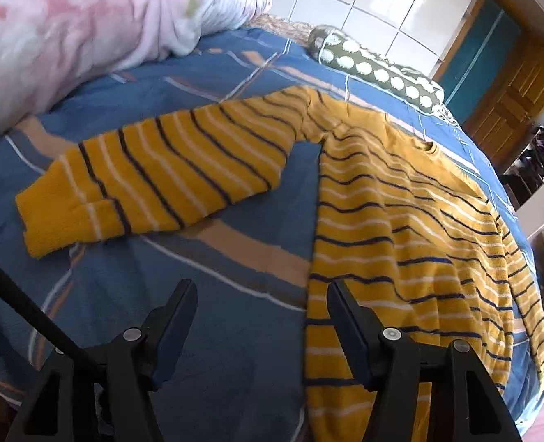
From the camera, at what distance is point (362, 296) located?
18.5 centimetres

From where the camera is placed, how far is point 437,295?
0.21 metres

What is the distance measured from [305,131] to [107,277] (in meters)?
0.27

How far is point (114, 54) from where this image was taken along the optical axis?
22.9 centimetres

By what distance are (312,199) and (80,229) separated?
203 mm

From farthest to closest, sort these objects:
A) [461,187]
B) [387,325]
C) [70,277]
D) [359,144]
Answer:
[461,187]
[359,144]
[387,325]
[70,277]

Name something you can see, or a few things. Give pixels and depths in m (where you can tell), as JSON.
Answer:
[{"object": "pink floral duvet", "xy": [60, 25]}, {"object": "blue bed cover", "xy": [204, 353], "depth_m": 0.134}, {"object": "green spotted pillow", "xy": [376, 74], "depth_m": 0.545}, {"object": "yellow sweater", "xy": [397, 230], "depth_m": 0.244}]

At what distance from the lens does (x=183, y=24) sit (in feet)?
0.93

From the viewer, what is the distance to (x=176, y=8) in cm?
24.7

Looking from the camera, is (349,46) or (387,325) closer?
(387,325)

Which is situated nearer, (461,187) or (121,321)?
(121,321)

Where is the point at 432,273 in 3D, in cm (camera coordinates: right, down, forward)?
(16.5, 5.4, 21.8)

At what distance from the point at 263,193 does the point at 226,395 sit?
0.17 metres

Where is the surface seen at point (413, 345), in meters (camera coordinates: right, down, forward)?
(0.047, 0.041, 0.066)

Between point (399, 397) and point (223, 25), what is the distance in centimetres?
67.8

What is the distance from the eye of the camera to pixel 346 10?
1.41 m

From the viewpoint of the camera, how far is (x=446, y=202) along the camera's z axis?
32.4cm

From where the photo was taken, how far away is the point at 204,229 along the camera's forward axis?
0.19m
